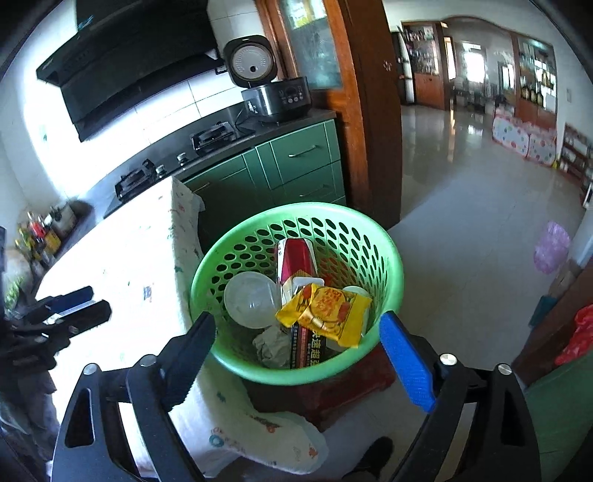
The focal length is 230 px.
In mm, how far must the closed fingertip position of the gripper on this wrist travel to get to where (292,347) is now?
169

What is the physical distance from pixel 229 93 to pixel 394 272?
133.3 centimetres

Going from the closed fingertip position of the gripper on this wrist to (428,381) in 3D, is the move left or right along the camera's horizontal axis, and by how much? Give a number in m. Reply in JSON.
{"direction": "right", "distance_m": 0.045}

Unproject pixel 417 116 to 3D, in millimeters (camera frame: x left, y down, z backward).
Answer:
(-2170, -2419, -3096)

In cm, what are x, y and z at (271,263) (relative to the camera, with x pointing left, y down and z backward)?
(4.4, 1.9, -41.2)

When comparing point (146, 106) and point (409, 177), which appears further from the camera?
point (409, 177)

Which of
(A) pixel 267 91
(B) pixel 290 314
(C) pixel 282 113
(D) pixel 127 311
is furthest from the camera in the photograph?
(C) pixel 282 113

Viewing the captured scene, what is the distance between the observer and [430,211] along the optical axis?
4.544 ft

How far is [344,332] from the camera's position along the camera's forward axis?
0.195 metres

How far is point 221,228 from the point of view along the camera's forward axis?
943 mm

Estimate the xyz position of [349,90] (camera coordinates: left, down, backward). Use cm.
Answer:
(-22.4, -67.9, -76.1)

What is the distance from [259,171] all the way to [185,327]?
0.779m

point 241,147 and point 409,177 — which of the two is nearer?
point 241,147

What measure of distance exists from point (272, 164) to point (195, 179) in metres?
0.323

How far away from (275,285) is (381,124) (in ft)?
3.031

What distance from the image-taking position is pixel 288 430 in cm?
21.1

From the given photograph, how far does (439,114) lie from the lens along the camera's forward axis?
122.19 inches

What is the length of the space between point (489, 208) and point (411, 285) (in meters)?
1.060

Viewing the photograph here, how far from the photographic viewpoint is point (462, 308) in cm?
87.3

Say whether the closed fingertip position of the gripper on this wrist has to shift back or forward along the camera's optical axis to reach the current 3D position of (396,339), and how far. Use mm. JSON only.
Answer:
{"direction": "back", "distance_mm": 39}

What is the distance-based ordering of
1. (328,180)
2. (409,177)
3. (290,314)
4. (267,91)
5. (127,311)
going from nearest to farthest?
(290,314) < (127,311) < (267,91) < (328,180) < (409,177)

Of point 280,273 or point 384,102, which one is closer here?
point 280,273

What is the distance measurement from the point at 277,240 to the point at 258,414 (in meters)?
0.277

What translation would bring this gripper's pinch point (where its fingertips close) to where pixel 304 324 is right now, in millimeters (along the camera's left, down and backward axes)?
(-7, 31, -80)

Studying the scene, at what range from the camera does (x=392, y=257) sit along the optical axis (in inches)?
9.87

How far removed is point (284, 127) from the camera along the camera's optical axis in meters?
0.828

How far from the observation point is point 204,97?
99.2cm
